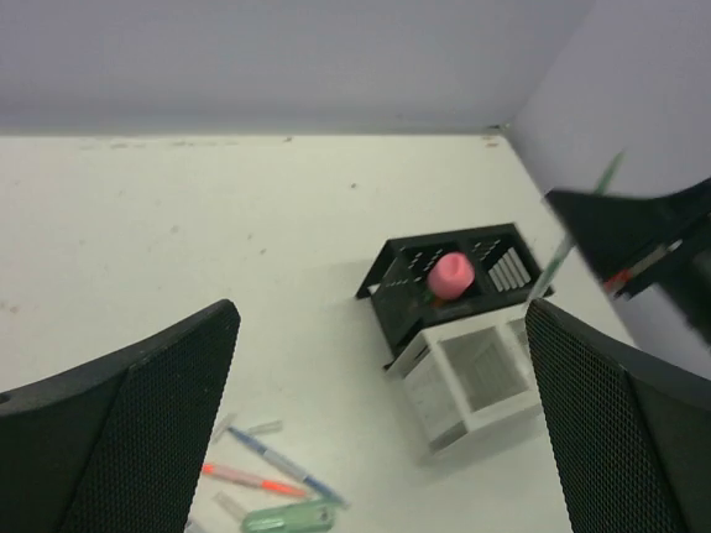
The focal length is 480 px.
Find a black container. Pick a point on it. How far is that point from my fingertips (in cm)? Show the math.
Where the fingertips would meet: pixel (376, 335), depth ~ 14.8 cm
Black container: pixel (507, 267), depth ~ 63.2 cm
Ahead = object depth - fingertip depth = 63.2 - 14.8 = 48.4 cm
Right of the fingertips ~ 14.5 cm
Down from the fingertips ~ -0.9 cm
Straight-line distance = sqrt(ahead**2 + right**2 + down**2) = sqrt(48.4**2 + 14.5**2 + (-0.9)**2) = 50.5 cm
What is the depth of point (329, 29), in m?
0.66
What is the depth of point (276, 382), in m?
0.53
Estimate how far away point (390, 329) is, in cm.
58.8
